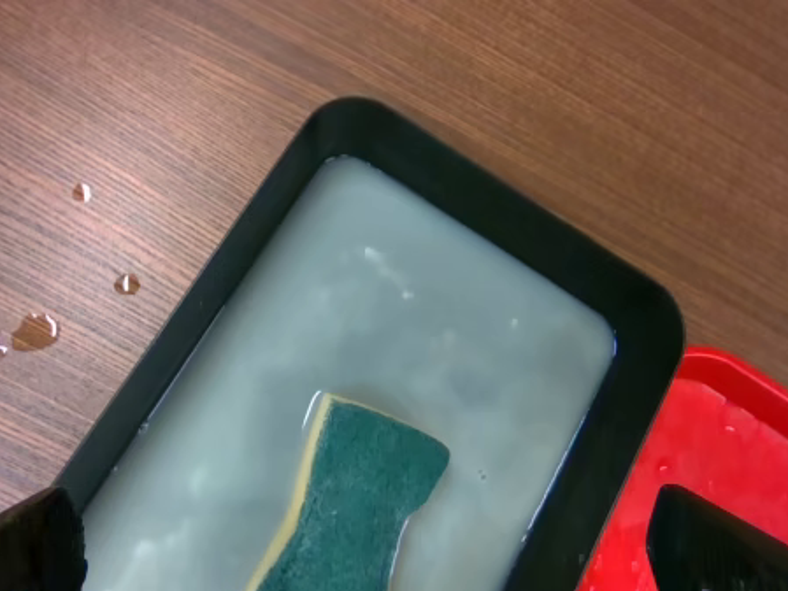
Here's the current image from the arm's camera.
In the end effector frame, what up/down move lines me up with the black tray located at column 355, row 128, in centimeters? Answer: Up by 3.6 cm
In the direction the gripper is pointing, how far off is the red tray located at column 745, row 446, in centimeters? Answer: Approximately 15.4 cm
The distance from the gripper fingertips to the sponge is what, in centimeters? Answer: Approximately 13.2 cm
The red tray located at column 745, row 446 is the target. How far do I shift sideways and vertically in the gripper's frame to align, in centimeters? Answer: Right by 18.9 cm, down by 10.9 cm
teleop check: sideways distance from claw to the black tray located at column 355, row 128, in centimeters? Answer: Left by 0.5 cm
